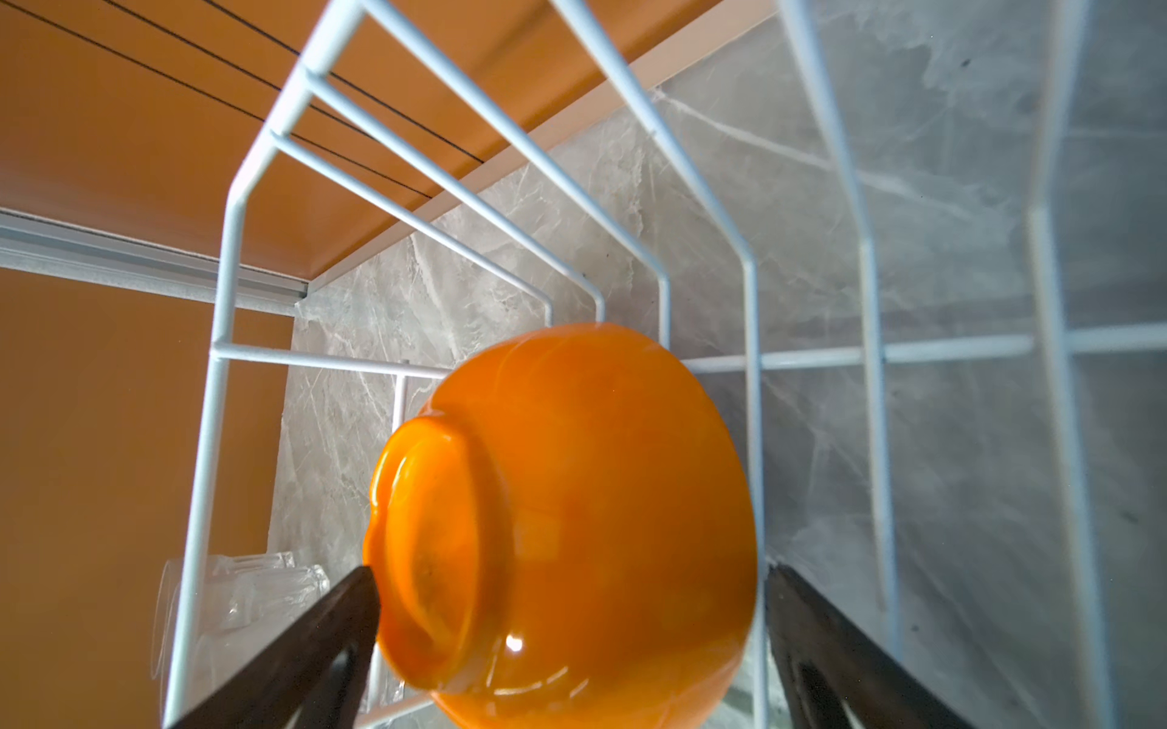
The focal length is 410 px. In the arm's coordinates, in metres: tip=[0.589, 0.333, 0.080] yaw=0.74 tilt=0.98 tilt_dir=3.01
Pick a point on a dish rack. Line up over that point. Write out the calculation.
Dish rack: pixel (1055, 104)
Going straight down, the gripper lands at: (565, 587)
Gap right in the picture ≈ 0.097 m
Gap up in the picture ≈ 0.099 m
Picture right, in the arm's axes = (cos(yaw), sin(yaw)) = (cos(0.74), sin(0.74)) = (0.738, 0.674)
Picture up, in the arm's axes = (-sin(yaw), cos(yaw)) = (-0.674, 0.738)
Move = gap right · picture right + gap up · picture up = 0.097 · (0.738, 0.674) + 0.099 · (-0.674, 0.738) = (0.005, 0.138) m
Target = tip + move = (0.589, 0.333) + (0.005, 0.138) = (0.594, 0.471) m
Length of the move = √(0.005² + 0.138²) = 0.138 m
Lined up already (within 0.02 m)? 0.138 ≥ 0.02, so no
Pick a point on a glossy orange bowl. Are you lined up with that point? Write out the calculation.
Glossy orange bowl: pixel (561, 557)
Going straight down, the gripper lands at: (565, 587)
Gap right in the picture ≈ 0.013 m
Gap up in the picture ≈ 0.010 m
Picture right, in the arm's axes = (cos(yaw), sin(yaw)) = (cos(0.74), sin(0.74)) = (0.738, 0.674)
Picture up, in the arm's axes = (-sin(yaw), cos(yaw)) = (-0.674, 0.738)
Move = gap right · picture right + gap up · picture up = 0.013 · (0.738, 0.674) + 0.010 · (-0.674, 0.738) = (0.003, 0.016) m
Target = tip + move = (0.589, 0.333) + (0.003, 0.016) = (0.592, 0.349) m
Length of the move = √(0.003² + 0.016²) = 0.016 m
Lined up (within 0.02 m)? 0.016 < 0.02, so yes
